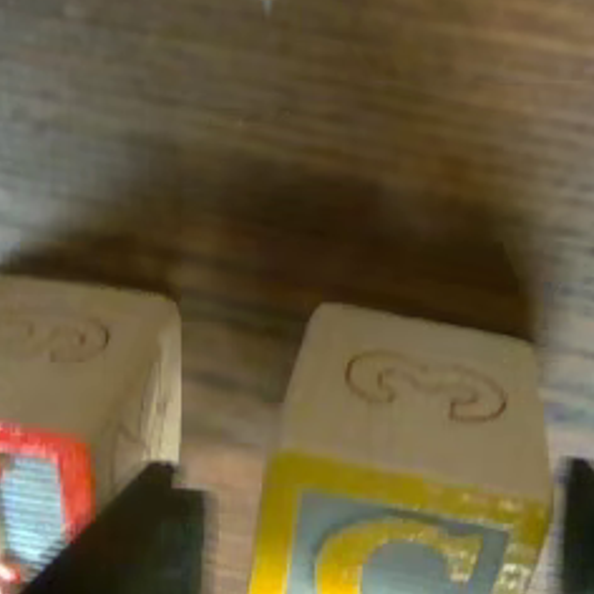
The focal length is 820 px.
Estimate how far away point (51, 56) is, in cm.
10.1
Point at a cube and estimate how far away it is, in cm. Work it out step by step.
Position in the image: (406, 499)
Edge pixels: (269, 469), (548, 522)
Size in the image = sqrt((548 - 269)**2 + (522 - 469)**2) = 284 px
Physical size ~ 2.8 cm
Depth = focal length * physical size / size in the image = 820 * 2.8 / 284 = 8.1 cm
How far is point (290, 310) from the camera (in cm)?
11.1
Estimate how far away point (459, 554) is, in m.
0.08
